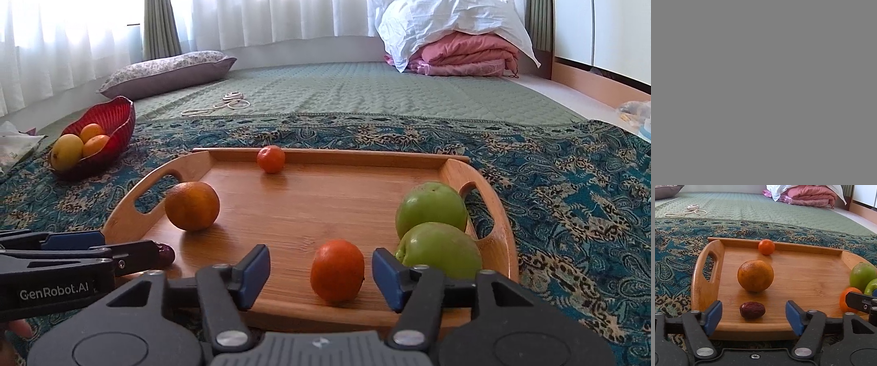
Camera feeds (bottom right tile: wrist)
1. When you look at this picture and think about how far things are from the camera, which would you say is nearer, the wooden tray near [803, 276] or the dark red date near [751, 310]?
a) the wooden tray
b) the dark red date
b
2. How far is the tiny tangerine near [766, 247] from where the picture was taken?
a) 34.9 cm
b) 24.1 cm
a
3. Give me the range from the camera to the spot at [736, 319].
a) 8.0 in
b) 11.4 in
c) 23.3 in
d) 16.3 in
a
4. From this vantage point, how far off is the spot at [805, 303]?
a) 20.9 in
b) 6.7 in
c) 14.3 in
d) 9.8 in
d
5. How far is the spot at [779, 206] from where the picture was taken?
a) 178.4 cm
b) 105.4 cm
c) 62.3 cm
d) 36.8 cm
b
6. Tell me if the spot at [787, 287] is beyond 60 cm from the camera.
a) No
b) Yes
a
